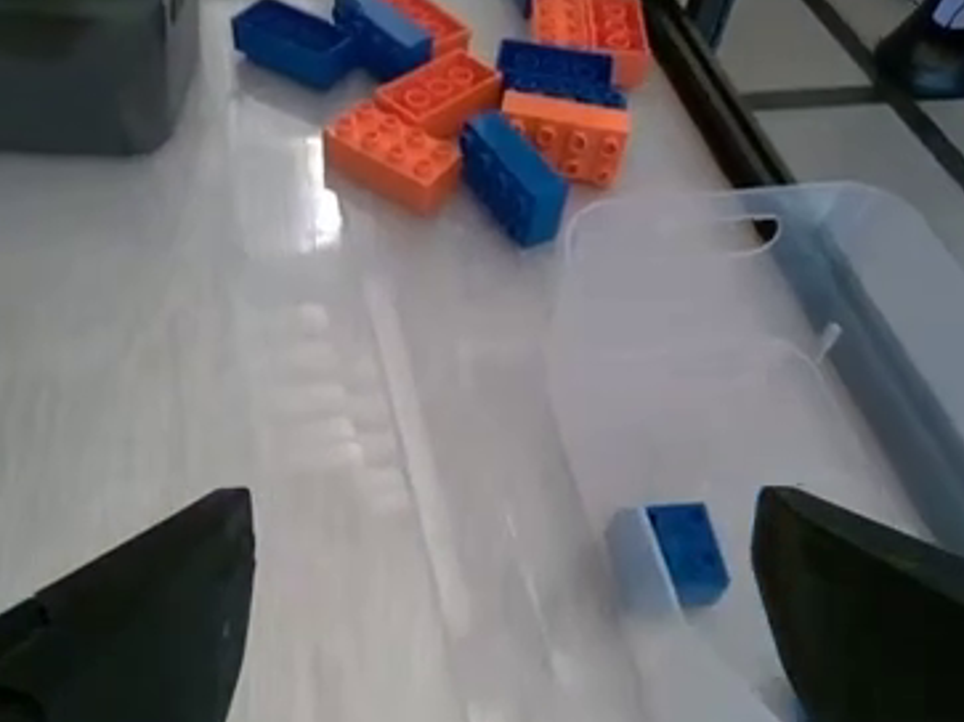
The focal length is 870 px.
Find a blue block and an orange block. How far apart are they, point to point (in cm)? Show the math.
Blue block: at (288, 41), depth ≈ 46.7 cm
Orange block: at (404, 163), depth ≈ 41.6 cm
Offset across the image ≈ 10.2 cm
Depth offset = 46.7 − 41.6 = 5.1 cm
Distance = √(offset across the image² + depth offset²) = √(10.2² + 5.1²) = 11.4 cm
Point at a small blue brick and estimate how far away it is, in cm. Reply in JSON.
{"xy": [394, 43], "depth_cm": 45.7}
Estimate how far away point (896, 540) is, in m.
0.088
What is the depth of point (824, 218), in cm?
34.8
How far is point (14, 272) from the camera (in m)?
0.386
